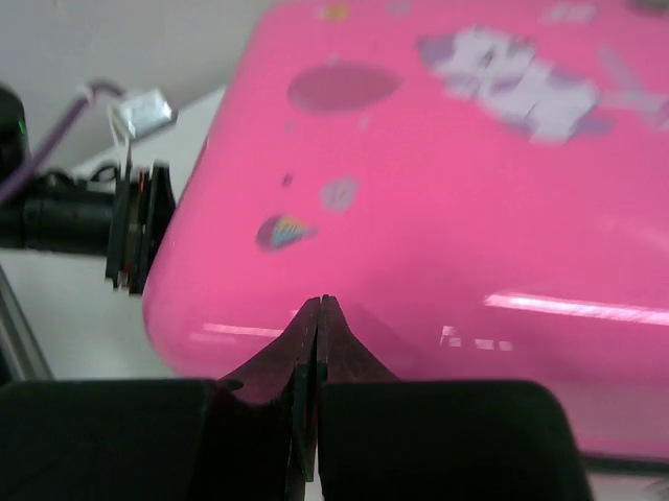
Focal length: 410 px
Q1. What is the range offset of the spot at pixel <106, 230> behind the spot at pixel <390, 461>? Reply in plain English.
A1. The spot at pixel <106, 230> is more remote from the camera than the spot at pixel <390, 461> by 0.273m.

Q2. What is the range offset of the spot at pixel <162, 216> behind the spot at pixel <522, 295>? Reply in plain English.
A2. The spot at pixel <162, 216> is more remote from the camera than the spot at pixel <522, 295> by 0.139m.

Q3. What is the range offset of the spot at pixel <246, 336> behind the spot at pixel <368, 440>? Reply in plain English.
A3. The spot at pixel <246, 336> is more remote from the camera than the spot at pixel <368, 440> by 0.145m.

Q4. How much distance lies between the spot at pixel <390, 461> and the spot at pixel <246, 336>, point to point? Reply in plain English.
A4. The Euclidean distance from the spot at pixel <390, 461> to the spot at pixel <246, 336> measures 0.154m.

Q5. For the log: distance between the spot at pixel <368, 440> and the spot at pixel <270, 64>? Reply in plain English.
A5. In the real scene, the spot at pixel <368, 440> and the spot at pixel <270, 64> are separated by 0.311m, point to point.

